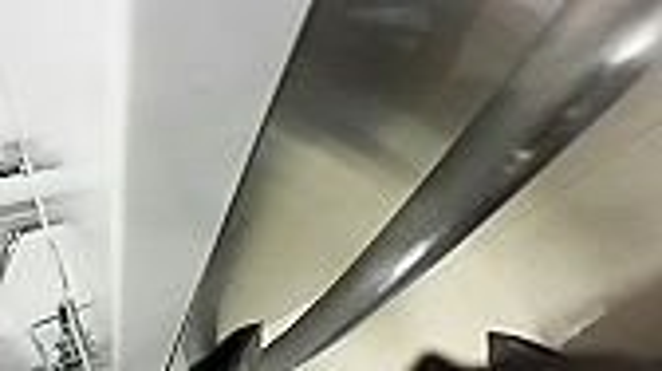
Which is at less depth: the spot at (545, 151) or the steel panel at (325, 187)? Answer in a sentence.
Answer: The nearer to the camera, of the spot at (545, 151) and the steel panel at (325, 187), is the spot at (545, 151).
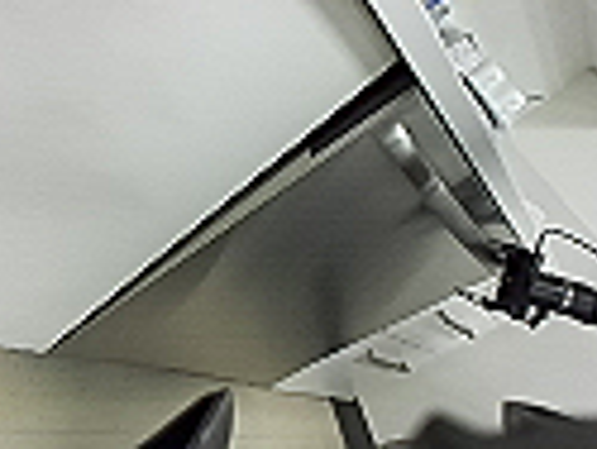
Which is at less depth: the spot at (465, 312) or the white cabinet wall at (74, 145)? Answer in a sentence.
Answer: The nearer to the camera, of the spot at (465, 312) and the white cabinet wall at (74, 145), is the white cabinet wall at (74, 145).
